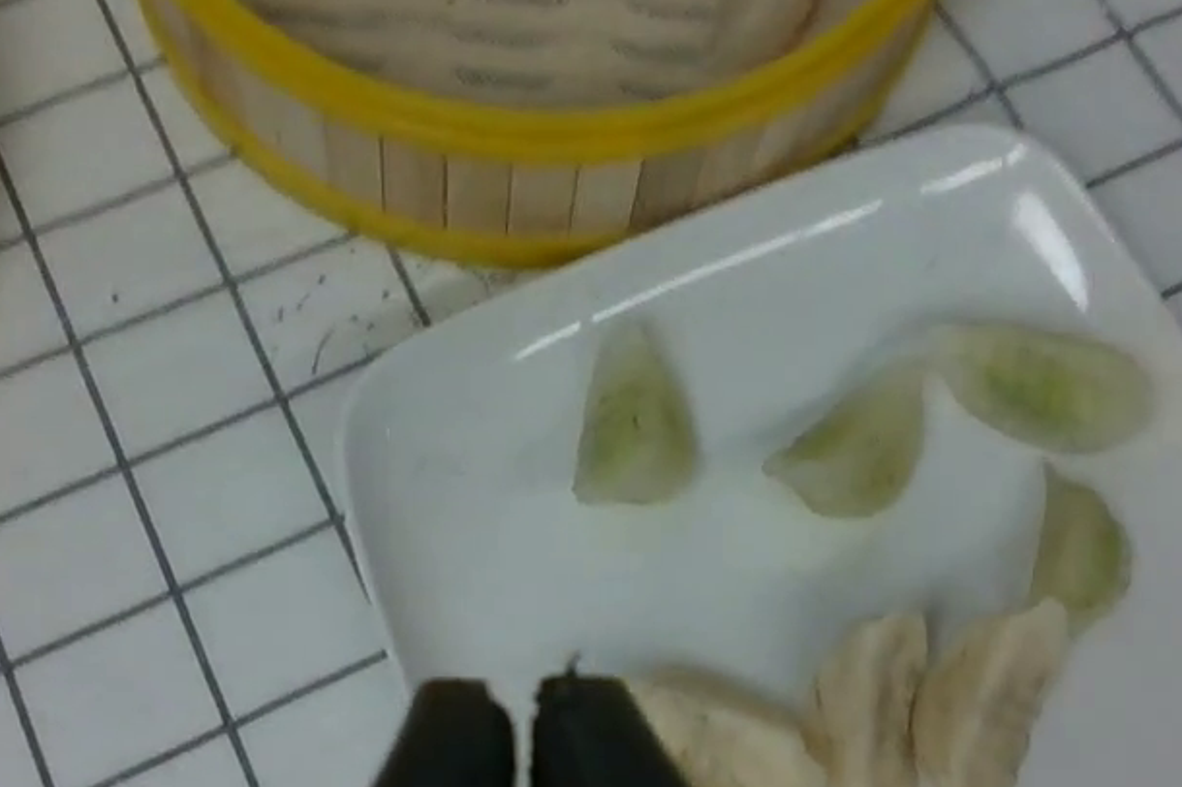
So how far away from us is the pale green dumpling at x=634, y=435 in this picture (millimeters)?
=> It's roughly 463 millimeters from the lens.
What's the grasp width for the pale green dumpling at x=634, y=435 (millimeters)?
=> Just about 28 millimeters.
